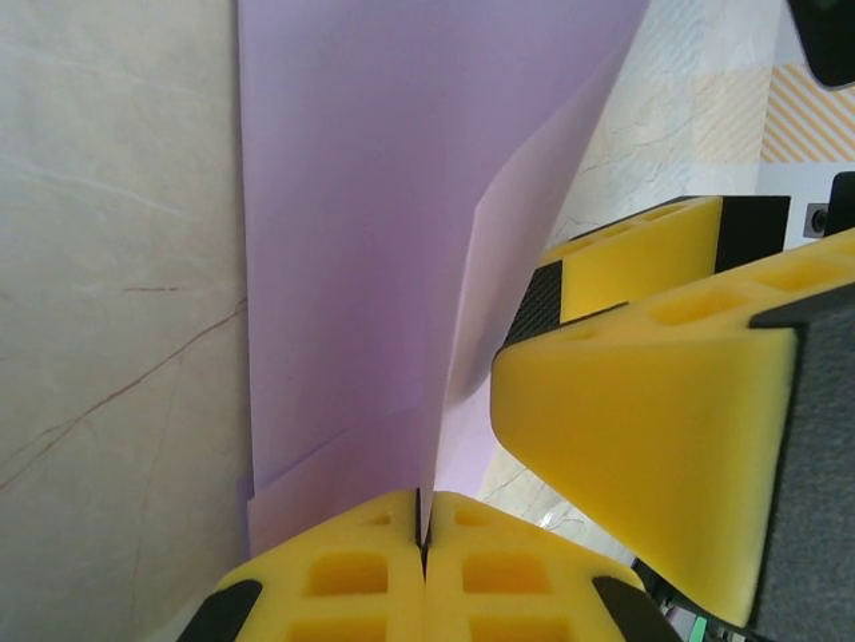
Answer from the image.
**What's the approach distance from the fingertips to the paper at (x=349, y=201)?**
2.4 centimeters

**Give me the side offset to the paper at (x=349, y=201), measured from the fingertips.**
1.3 centimeters to the left

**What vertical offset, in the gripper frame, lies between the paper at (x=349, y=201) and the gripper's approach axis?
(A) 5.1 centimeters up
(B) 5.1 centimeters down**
A

